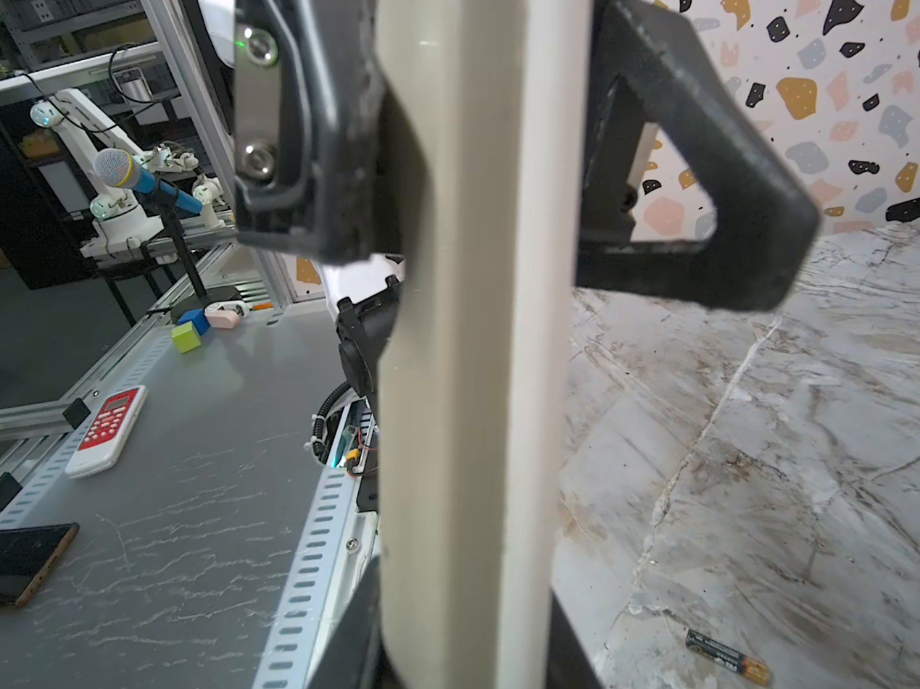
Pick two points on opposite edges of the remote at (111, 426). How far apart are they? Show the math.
Real span ≈ 12.7 cm
Edge pixels: (83, 476), (135, 387)
Span in the image = √((135 - 83)² + (476 - 387)²) = 103 px
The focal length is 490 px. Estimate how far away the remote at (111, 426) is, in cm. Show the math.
Depth = focal length · real span / span in the image = 490 · 12.7 / 103 = 60.4 cm
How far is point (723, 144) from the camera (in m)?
0.077
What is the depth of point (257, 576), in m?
0.408
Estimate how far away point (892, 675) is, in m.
0.277
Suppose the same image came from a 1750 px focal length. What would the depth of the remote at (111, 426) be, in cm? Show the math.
Depth = focal length · real span / span in the image = 1750 · 12.7 / 103 = 215.8 cm
